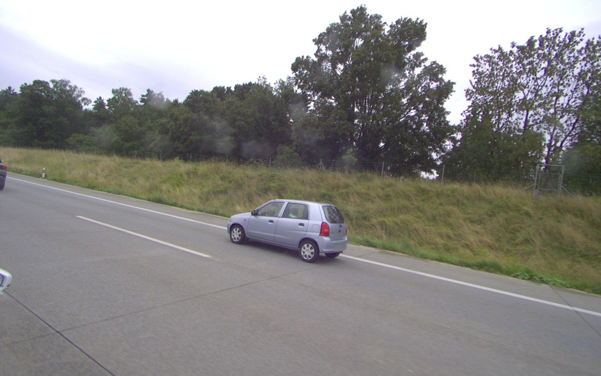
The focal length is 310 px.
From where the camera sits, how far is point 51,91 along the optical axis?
7828cm

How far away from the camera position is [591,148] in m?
21.1

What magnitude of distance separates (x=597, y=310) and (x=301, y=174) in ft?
61.3

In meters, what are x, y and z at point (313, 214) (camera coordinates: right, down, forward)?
(0.29, 0.43, 7.58)

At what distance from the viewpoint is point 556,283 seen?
9323 millimetres

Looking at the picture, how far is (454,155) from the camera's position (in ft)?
85.4

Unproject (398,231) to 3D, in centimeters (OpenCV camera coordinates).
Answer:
(496, 173, 1581)

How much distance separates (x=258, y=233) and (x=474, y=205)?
1330 cm

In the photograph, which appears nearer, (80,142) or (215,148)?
(215,148)

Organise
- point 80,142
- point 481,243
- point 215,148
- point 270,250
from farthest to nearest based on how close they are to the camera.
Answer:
point 80,142 → point 215,148 → point 481,243 → point 270,250

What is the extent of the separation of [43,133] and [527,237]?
103 meters

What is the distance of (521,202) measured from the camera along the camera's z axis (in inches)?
624

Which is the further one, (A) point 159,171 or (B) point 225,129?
(B) point 225,129

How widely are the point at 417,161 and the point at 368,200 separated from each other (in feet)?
45.5

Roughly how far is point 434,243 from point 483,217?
10.6ft

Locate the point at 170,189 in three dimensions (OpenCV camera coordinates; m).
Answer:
(-10.97, -0.56, 25.75)

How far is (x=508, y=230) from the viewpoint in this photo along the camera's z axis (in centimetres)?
1470

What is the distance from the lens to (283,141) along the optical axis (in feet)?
153

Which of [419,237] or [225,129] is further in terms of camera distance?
[225,129]

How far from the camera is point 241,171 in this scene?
25.6 m

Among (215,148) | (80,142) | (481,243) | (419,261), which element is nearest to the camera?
(419,261)

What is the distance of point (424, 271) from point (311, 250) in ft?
11.0

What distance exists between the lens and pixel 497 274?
9595 millimetres
